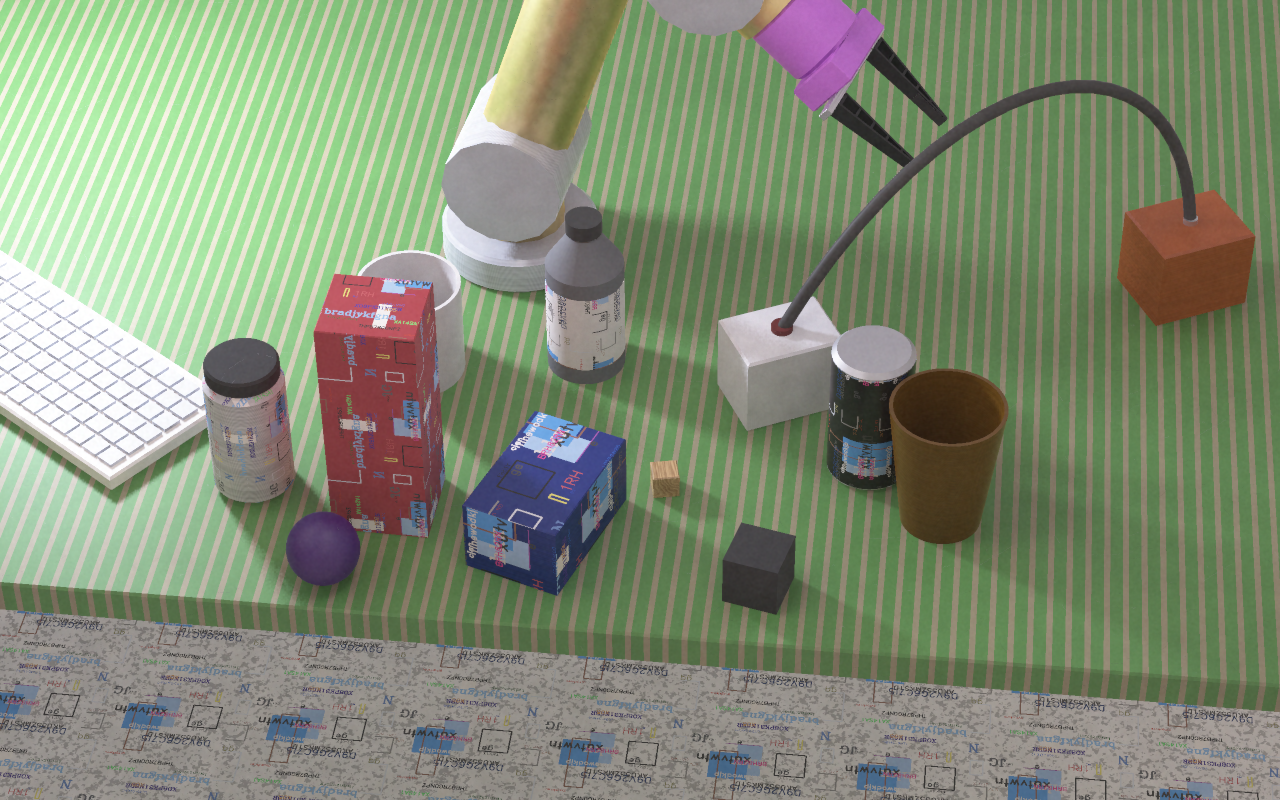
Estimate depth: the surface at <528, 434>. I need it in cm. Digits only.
240
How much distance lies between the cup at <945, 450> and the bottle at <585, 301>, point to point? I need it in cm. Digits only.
34
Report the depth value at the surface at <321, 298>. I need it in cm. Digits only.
263
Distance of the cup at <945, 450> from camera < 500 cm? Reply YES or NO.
YES
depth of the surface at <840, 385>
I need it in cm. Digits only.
239
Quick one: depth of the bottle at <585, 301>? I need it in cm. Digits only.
249
